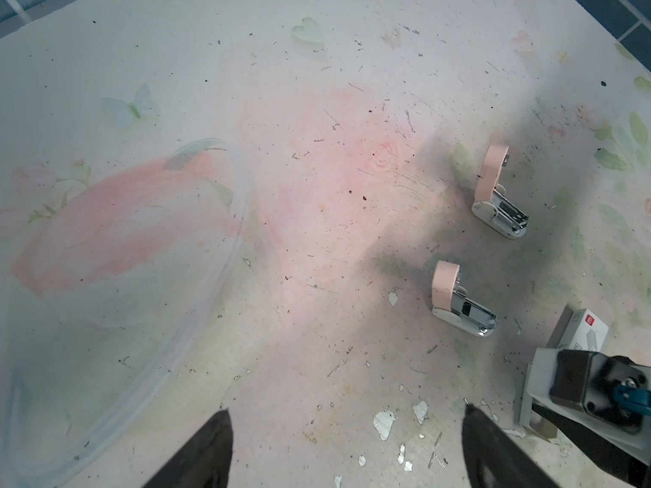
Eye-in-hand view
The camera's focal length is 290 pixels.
If the camera image were mistakenly flipped horizontally, would the smaller-looking stapler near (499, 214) appear to the right or left of the gripper?
=> left
To remove the smaller-looking stapler from the shot by discarding one half, right or left, which half goes?
=> right
